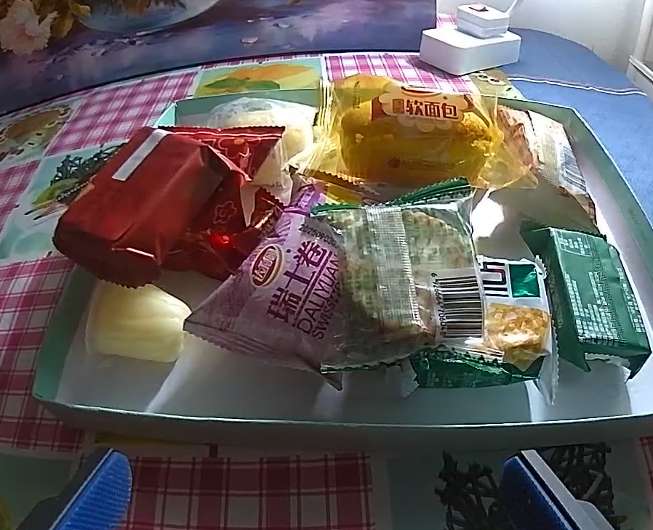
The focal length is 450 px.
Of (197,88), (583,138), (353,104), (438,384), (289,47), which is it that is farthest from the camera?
(289,47)

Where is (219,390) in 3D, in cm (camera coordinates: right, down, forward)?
(-4.5, 5.3, 18.0)

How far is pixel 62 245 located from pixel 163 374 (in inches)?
2.86

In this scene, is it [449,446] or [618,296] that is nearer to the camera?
[449,446]

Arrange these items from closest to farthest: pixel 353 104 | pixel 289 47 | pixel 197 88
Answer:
1. pixel 353 104
2. pixel 197 88
3. pixel 289 47

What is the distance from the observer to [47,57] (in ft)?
1.305

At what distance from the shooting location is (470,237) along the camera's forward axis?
0.162 metres

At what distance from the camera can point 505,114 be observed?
0.267 meters

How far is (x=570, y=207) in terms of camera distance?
0.718 ft

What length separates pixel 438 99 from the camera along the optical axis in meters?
0.204

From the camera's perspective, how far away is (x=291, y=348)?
0.163 meters

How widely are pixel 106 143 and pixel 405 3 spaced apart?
313 millimetres

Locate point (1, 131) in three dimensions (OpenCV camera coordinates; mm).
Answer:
(-361, -165, 392)

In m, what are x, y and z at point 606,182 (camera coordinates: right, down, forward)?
(0.181, -0.059, 0.247)

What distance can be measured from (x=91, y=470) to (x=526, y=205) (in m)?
0.233

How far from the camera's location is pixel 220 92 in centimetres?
37.1

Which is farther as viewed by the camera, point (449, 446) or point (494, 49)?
point (494, 49)

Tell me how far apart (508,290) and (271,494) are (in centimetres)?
12.4

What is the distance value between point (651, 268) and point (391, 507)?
0.613 ft

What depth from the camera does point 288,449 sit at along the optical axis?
6.25 inches

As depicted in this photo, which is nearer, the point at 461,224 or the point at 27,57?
the point at 461,224

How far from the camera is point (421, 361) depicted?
0.508 ft

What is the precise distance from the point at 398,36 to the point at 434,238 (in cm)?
34.1
